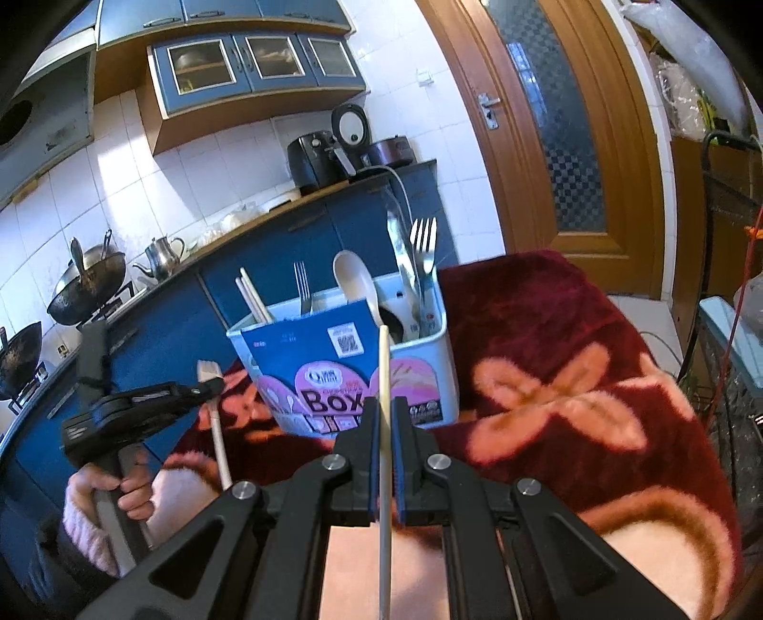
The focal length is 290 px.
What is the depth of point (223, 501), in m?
0.059
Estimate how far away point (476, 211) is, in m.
1.370
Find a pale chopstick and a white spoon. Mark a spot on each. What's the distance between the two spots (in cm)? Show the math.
Pale chopstick: pixel (385, 399), depth ≈ 11.8 cm
White spoon: pixel (351, 272), depth ≈ 24.2 cm
Offset in the image plane ≈ 8.2 cm
Depth offset = 24.2 - 11.8 = 12.4 cm
Straight-line distance = √(offset in the image plane² + depth offset²) = √(8.2² + 12.4²) = 14.9 cm
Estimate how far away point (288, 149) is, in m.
1.062
